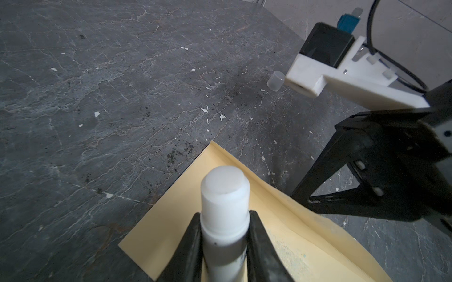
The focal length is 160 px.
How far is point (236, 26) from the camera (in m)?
0.396
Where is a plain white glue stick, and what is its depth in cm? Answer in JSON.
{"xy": [225, 184], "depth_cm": 6.9}
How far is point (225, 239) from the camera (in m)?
0.071
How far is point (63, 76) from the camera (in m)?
0.163
